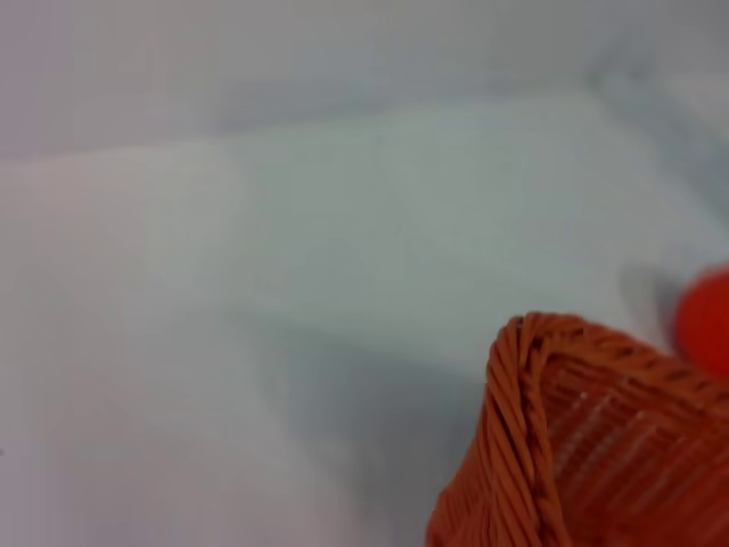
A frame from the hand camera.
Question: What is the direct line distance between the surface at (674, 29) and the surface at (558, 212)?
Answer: 0.217 m

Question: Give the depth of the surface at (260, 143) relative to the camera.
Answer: 0.394 m

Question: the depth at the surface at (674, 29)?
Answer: 0.513 m

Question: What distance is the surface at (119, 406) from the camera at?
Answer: 0.276 m

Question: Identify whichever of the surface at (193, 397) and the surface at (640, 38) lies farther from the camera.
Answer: The surface at (640, 38)

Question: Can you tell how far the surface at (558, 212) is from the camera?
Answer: 0.401 m

